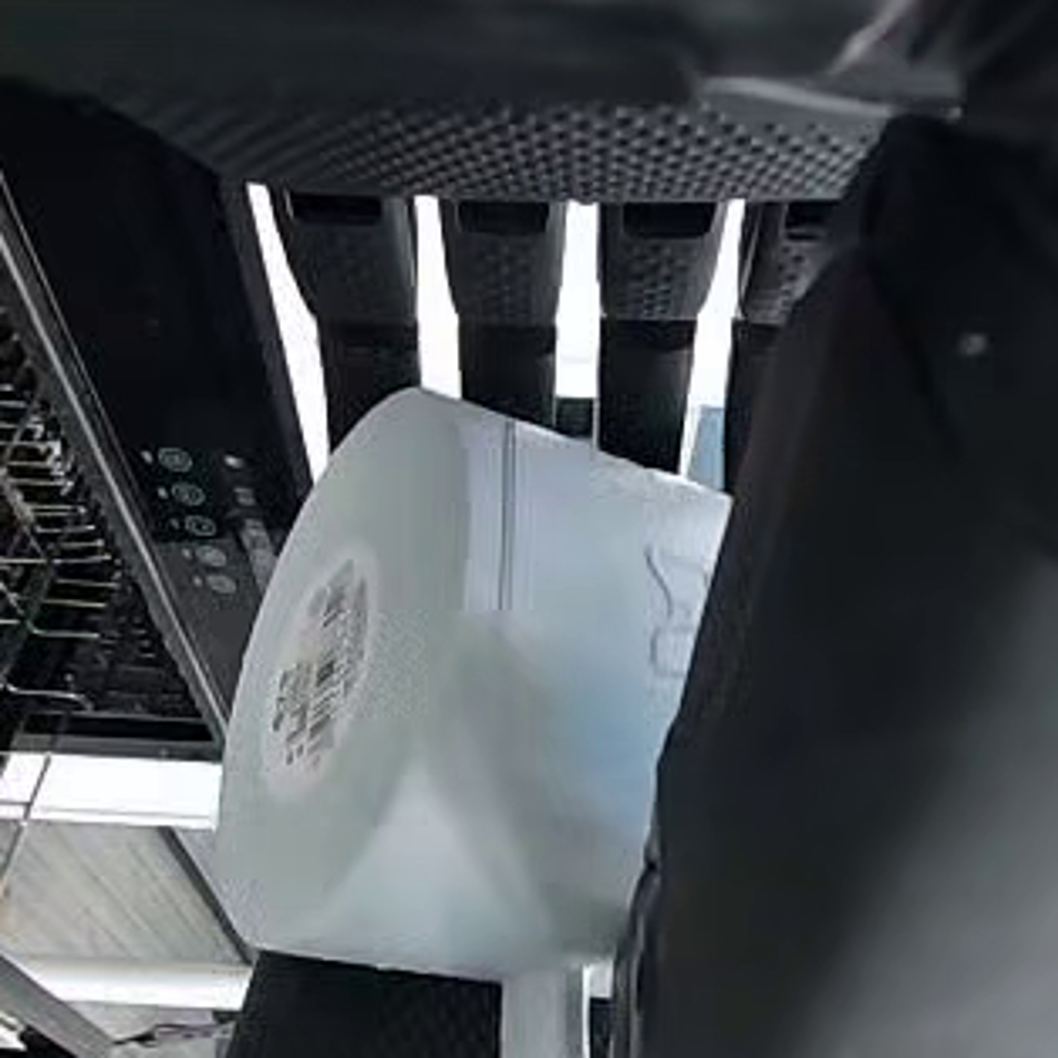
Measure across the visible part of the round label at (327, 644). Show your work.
True size ≈ 2.9 cm
Opposite edges: (290, 795), (350, 553)
Size in the image = √((350 - 290)² + (795 - 553)²) = 249 px
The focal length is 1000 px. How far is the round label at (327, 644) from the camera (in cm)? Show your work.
Distance = focal length × true size / size in the image = 1000 × 2.9 / 249 = 11.6 cm
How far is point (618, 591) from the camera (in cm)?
11.1
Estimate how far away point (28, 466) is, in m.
0.601
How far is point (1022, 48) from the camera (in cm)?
4.8
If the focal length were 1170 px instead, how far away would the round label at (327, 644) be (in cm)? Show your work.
Distance = focal length × true size / size in the image = 1170 × 2.9 / 249 = 13.6 cm
